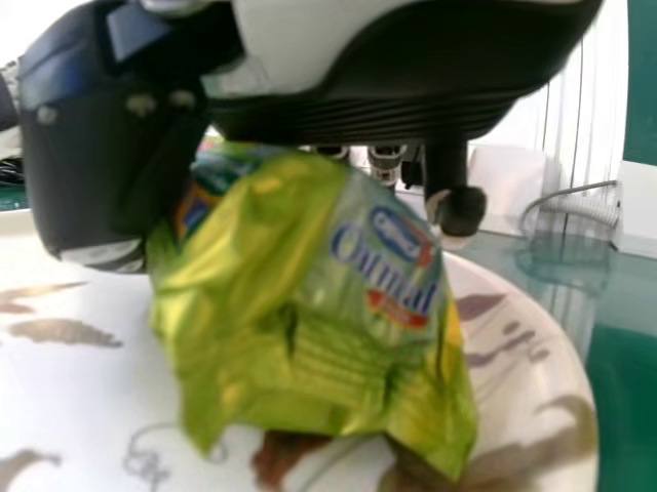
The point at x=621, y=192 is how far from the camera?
0.360 m
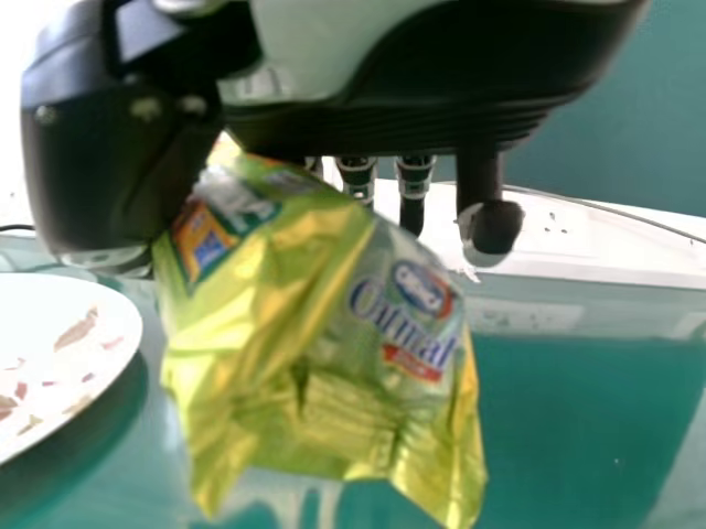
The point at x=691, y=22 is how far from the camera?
0.443 m
